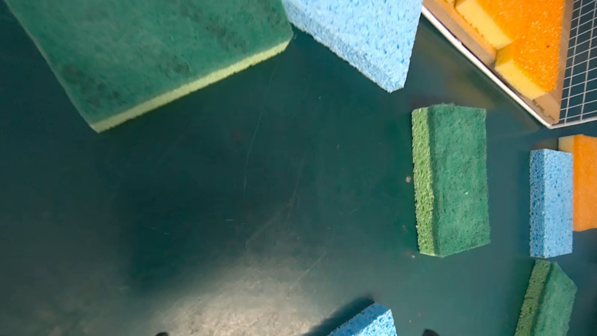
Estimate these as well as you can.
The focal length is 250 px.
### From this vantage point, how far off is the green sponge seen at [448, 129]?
It's 7.9 in away.

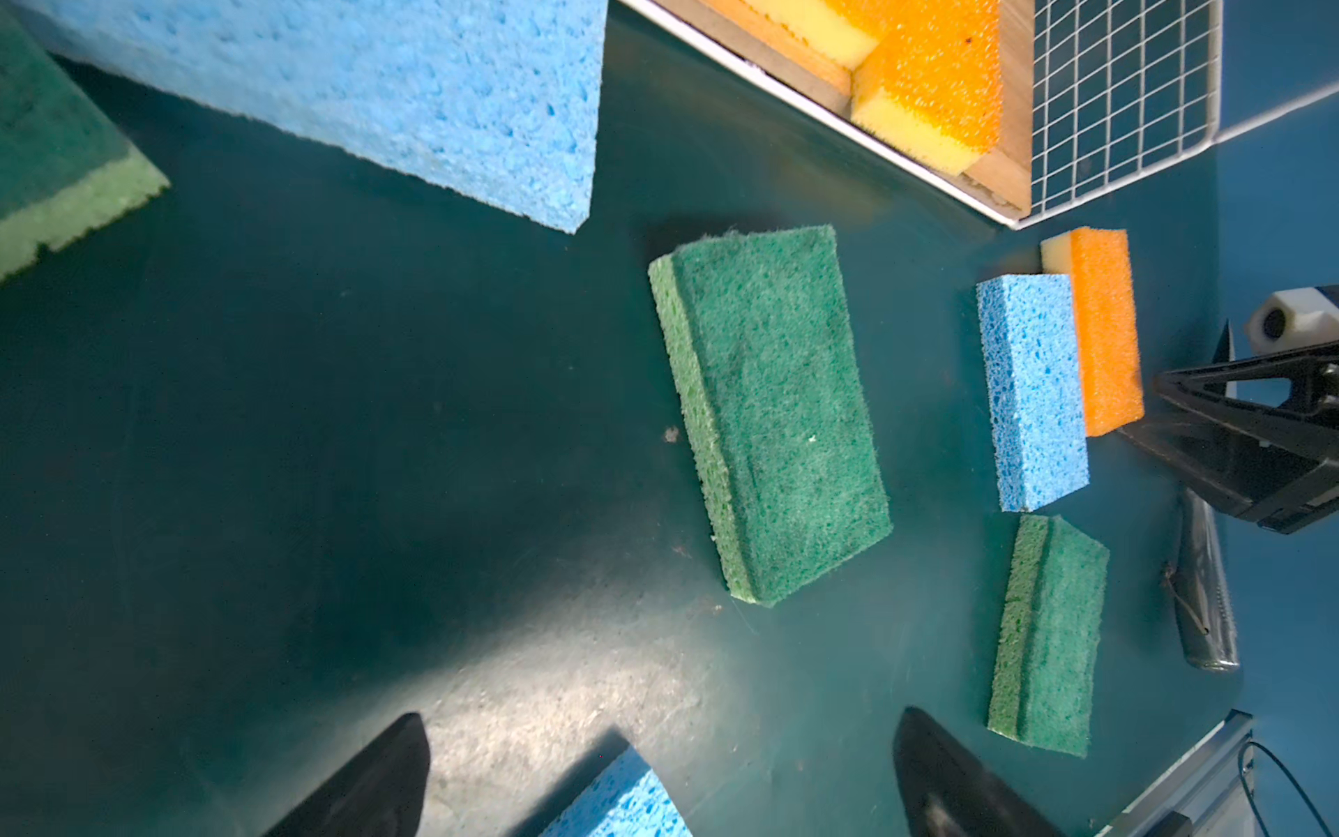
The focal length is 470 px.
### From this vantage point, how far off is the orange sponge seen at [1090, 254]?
It's 10.8 in away.

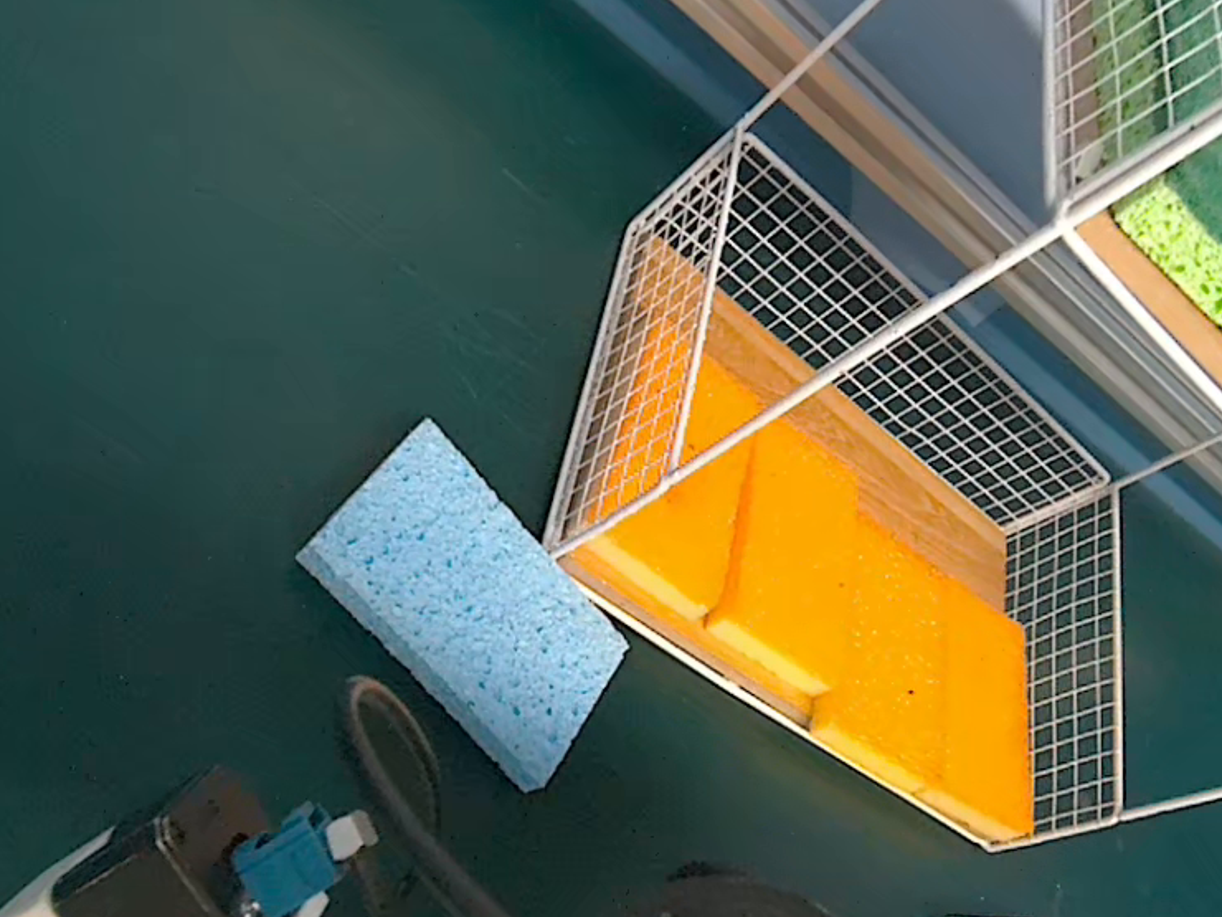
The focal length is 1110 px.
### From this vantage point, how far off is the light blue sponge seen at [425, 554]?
It's 15.5 in away.

